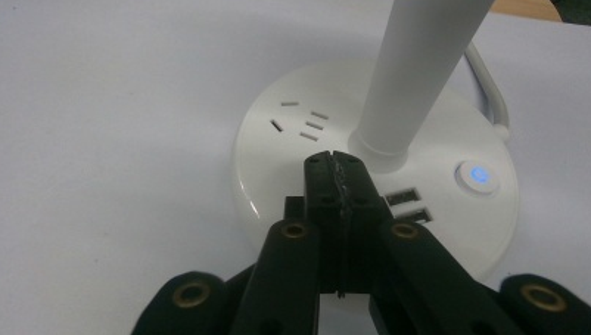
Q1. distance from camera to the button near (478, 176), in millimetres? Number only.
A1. 126

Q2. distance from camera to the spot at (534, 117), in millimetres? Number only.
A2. 193

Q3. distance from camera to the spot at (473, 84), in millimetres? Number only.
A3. 205

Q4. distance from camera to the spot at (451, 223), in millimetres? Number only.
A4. 116

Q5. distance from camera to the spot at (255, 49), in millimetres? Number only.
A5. 208

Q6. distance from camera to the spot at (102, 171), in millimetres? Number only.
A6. 152

